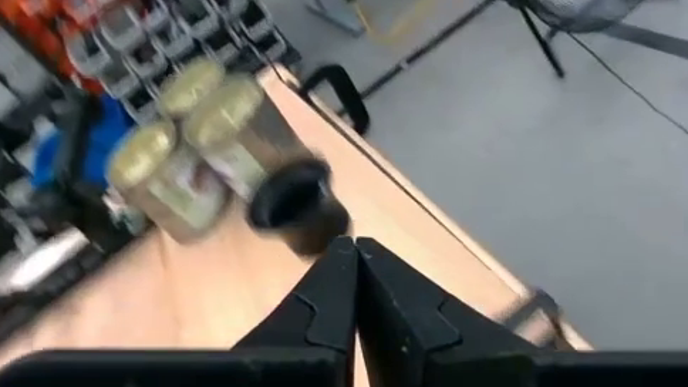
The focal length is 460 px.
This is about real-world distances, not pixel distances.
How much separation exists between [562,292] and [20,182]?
1.244 m

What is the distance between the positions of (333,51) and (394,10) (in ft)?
1.296

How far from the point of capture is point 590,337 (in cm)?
116.8

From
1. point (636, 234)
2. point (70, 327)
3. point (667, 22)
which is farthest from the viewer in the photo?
point (667, 22)

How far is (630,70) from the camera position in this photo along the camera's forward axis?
62.88 inches

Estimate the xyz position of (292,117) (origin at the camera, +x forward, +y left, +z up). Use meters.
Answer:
(0.471, 0.055, 0.079)

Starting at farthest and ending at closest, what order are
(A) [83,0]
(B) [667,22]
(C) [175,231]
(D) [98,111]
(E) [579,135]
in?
(A) [83,0] → (B) [667,22] → (E) [579,135] → (D) [98,111] → (C) [175,231]

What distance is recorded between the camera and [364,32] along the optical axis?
2475 mm

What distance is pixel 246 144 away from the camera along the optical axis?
34.9cm

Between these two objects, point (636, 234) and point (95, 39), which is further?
point (95, 39)

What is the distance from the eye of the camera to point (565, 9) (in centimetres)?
159.6

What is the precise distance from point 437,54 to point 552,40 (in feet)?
1.554

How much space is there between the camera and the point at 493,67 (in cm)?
188.7

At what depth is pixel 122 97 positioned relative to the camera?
2.155m

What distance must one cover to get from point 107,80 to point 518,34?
188.2 centimetres

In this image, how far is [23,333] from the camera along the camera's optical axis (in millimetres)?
693

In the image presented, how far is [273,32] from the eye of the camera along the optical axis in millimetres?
2349

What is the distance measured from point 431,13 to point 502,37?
1.541ft

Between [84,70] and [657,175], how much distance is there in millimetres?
2253

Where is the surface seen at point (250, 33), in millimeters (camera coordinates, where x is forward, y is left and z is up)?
(2289, 482, 822)

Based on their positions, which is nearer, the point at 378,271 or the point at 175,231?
the point at 378,271

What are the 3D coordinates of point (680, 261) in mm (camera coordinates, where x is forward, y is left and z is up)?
(1189, -821, -164)

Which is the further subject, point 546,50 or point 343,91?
point 546,50
